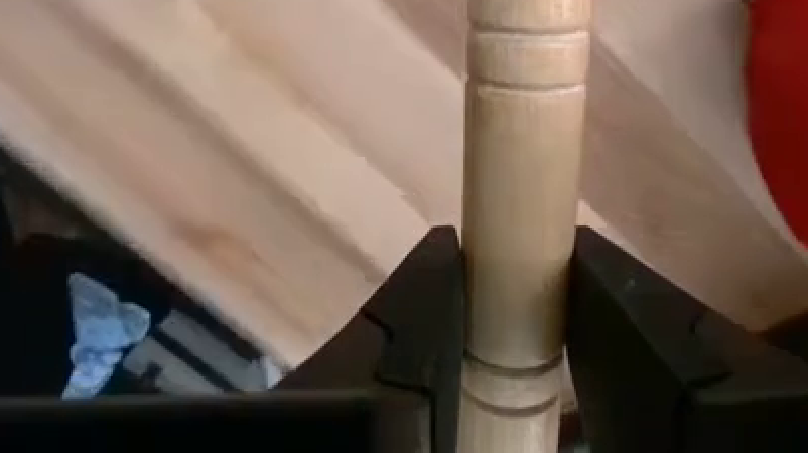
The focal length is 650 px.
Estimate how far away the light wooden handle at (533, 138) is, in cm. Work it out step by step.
Real size ≈ 1.6 cm
Edge pixels: (464, 135), (581, 141)
Size in pixels = √((581 − 464)² + (141 − 135)²) = 117 px
Distance = focal length × real size / size in pixels = 650 × 1.6 / 117 = 8.9 cm
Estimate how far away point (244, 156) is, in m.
0.259
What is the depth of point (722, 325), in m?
0.070
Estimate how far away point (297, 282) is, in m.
0.292
